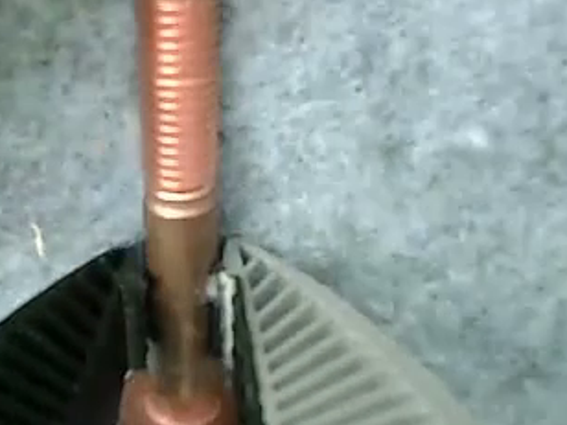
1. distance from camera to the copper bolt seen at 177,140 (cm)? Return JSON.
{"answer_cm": 10.3}
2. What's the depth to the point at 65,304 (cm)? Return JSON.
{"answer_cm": 10.9}
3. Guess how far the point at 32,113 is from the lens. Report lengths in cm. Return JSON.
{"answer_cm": 10.4}
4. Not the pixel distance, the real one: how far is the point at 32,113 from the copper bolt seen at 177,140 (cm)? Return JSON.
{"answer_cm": 2.0}
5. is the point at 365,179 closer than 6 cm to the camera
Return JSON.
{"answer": false}
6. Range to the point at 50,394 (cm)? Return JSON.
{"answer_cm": 9.6}
